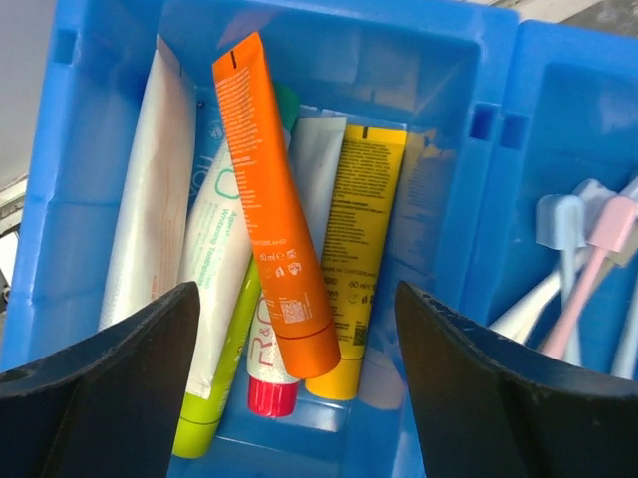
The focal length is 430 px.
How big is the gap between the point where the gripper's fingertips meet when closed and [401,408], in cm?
6.9

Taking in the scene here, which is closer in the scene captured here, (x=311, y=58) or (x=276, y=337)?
(x=311, y=58)

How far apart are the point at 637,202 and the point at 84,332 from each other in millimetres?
272

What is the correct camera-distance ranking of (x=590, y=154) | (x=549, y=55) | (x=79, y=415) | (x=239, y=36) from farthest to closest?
(x=590, y=154) → (x=239, y=36) → (x=549, y=55) → (x=79, y=415)

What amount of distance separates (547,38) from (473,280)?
0.281ft

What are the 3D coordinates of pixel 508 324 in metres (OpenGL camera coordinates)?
(0.106, -0.048, -0.246)

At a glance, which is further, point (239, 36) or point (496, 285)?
point (239, 36)

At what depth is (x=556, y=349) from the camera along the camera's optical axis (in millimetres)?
239

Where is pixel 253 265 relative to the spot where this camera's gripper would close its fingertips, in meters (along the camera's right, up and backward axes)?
(-0.026, 0.005, -0.072)

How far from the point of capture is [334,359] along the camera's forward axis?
0.667ft

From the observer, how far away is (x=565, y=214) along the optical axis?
0.227 metres

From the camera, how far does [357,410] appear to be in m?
0.237

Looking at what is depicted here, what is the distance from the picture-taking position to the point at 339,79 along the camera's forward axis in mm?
195

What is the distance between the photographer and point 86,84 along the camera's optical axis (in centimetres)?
15.1

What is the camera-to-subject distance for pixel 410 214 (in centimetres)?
19.3

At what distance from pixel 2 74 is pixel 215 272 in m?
0.134

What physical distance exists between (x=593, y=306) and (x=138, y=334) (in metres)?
0.261

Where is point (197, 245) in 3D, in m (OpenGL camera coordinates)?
(-0.060, -0.003, -0.210)

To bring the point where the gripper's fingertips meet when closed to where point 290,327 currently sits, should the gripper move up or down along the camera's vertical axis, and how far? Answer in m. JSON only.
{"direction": "down", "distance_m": 0.020}

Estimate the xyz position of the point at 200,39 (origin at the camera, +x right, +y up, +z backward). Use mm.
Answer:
(-50, 84, -179)

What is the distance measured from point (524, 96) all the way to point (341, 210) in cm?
10.5

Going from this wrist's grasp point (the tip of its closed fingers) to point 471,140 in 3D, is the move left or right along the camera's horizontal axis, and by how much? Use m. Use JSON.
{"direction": "right", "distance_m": 0.059}

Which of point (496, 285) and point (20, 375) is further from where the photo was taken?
point (496, 285)

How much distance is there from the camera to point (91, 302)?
0.173 metres

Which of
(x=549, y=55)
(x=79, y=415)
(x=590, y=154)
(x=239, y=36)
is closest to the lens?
(x=79, y=415)

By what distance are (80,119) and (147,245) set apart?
0.058m

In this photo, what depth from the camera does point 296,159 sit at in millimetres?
230
